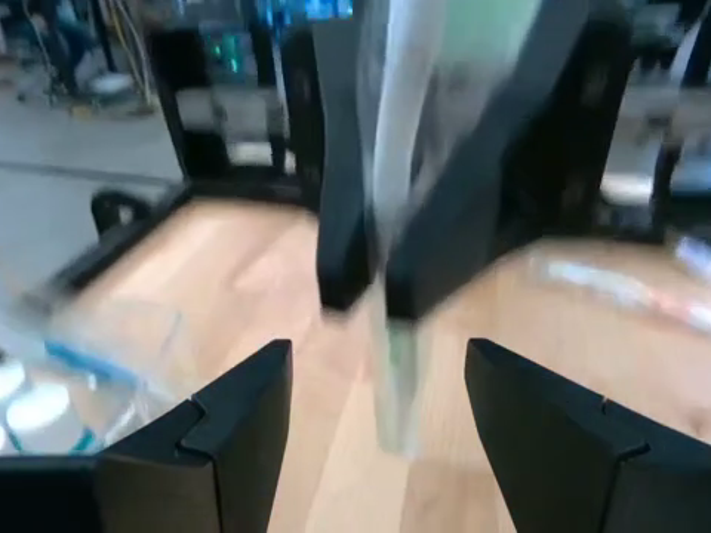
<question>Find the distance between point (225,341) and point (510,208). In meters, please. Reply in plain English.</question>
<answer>Point (510,208) lies at a distance from point (225,341) of about 0.285 meters.</answer>
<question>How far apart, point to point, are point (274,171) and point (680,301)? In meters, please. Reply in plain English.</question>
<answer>Straight-line distance, point (274,171) to point (680,301): 0.374 meters.</answer>
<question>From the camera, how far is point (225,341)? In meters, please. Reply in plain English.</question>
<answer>Looking through the camera, point (225,341) is about 0.352 meters away.</answer>
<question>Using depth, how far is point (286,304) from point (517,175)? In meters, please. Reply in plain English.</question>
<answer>As the crow flies, point (286,304) to point (517,175) is 0.296 meters.</answer>
